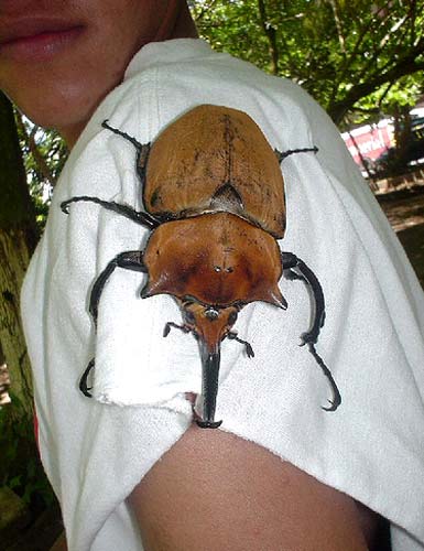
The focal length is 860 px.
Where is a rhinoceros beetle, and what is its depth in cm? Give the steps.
Pixel: (213, 233)
Opposite edges: (193, 109), (219, 422)
Size in pixels = √((219 − 193)² + (422 − 109)²) = 314 px
Actual size ≈ 10.2 cm
Distance = focal length × actual size ÷ size in pixels = 860 × 10.2 ÷ 314 = 27.9 cm
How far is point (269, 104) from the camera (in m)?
0.282
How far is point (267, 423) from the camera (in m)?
0.236
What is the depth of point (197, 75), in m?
0.281
